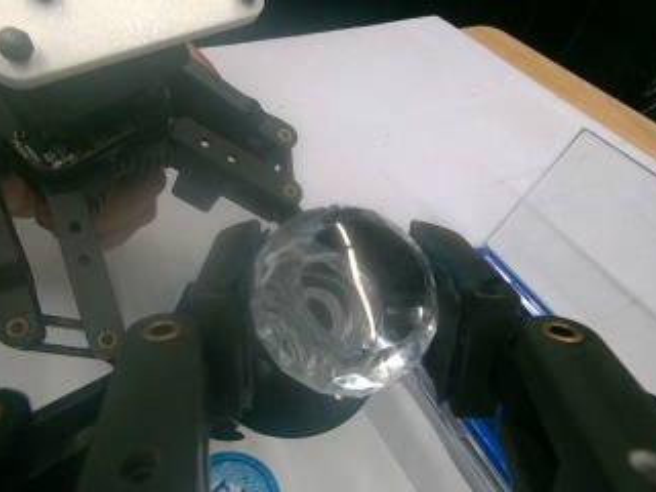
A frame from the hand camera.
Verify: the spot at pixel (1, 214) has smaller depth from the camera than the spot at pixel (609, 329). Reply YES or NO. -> YES.
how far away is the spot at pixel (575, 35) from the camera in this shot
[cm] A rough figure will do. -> 125 centimeters.
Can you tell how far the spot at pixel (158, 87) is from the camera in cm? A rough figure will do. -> 13 centimeters.
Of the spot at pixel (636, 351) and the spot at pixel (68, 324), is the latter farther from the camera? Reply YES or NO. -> NO.
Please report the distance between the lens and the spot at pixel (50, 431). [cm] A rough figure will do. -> 6 centimeters.
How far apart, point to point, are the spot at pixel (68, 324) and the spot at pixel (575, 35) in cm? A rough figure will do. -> 148 centimeters.
